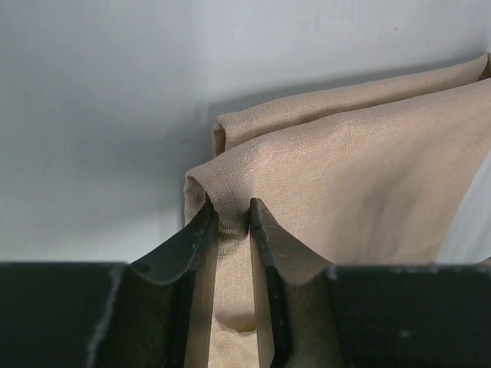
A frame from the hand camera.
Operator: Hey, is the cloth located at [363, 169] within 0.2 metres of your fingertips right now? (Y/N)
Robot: Y
